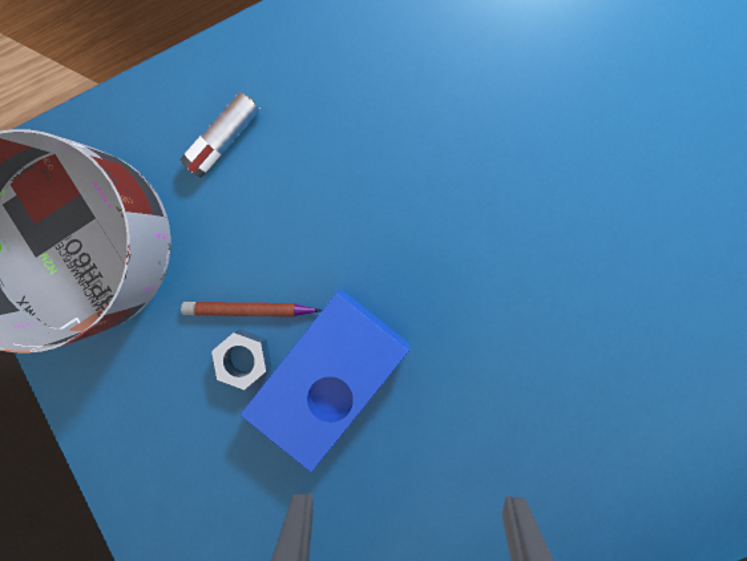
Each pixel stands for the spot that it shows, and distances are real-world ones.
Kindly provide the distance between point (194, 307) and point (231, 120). 147 mm
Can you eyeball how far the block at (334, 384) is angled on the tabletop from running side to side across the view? 52 degrees
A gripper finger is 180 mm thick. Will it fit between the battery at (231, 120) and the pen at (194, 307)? No
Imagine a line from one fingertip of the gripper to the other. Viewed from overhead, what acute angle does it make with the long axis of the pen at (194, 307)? 0 degrees
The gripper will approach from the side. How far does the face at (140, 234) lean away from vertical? 1 degree
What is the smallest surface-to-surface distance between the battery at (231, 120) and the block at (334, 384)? 138 mm
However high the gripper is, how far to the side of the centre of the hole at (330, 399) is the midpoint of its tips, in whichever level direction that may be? 79 mm
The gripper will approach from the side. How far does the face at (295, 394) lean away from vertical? 90 degrees
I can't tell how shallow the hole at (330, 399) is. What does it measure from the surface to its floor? 20 mm
